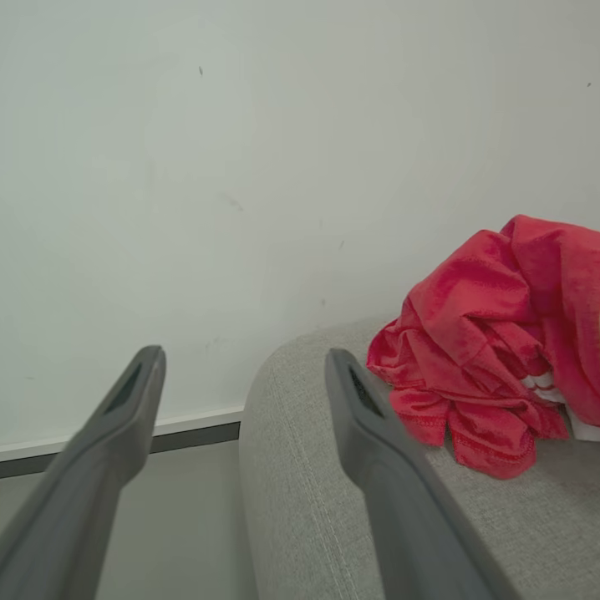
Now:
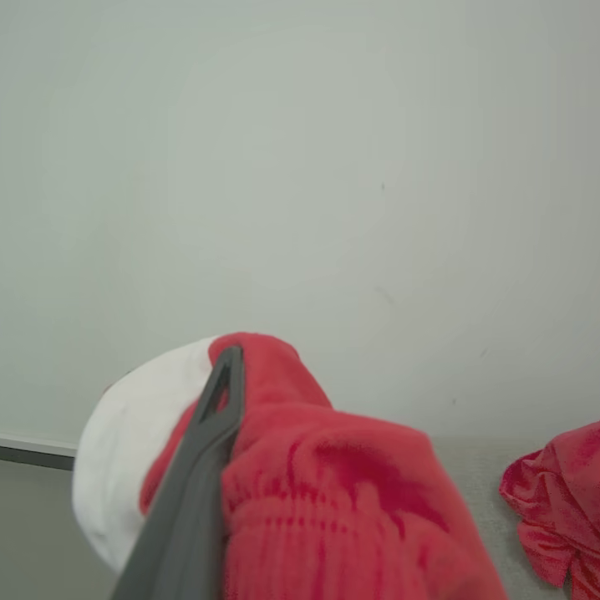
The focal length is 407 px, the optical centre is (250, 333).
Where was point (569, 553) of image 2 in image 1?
[444, 407]
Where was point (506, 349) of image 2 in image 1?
[360, 238]
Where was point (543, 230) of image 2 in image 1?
[373, 101]
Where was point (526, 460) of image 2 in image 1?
[388, 327]
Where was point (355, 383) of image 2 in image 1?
[221, 305]
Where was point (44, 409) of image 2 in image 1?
out of view
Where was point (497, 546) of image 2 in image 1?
hidden
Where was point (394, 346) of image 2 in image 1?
[252, 256]
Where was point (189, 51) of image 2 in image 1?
out of view
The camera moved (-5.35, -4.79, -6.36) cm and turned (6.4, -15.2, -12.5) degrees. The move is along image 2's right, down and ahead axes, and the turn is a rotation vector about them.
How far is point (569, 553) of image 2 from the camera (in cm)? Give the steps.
Same point in image 1: (444, 407)
Lens distortion: too large to triangulate
Depth: about 26.5 cm
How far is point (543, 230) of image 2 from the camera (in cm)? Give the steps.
Same point in image 1: (373, 101)
Lens distortion: too large to triangulate
Depth: about 54.8 cm
